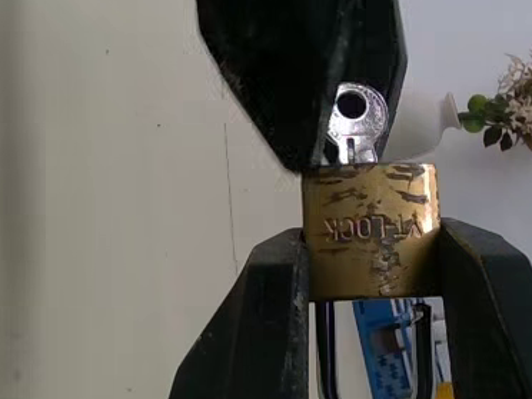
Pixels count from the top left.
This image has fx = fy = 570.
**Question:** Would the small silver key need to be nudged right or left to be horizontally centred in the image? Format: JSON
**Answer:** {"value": "left"}

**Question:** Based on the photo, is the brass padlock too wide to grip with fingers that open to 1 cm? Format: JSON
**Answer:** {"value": true}

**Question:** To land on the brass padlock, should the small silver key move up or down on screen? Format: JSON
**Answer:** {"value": "down"}

